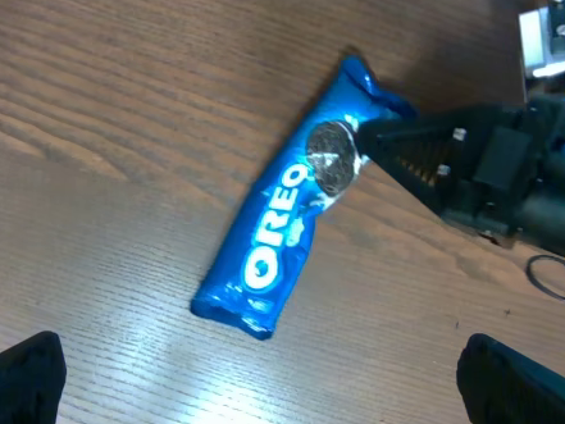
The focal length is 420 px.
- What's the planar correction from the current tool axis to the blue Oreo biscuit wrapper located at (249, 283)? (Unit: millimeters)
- left by 7 mm, then down by 92 mm
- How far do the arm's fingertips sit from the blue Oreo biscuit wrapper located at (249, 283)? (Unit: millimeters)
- roughly 179 mm
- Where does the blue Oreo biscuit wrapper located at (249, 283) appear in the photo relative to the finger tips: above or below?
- above
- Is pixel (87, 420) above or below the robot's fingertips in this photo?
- below
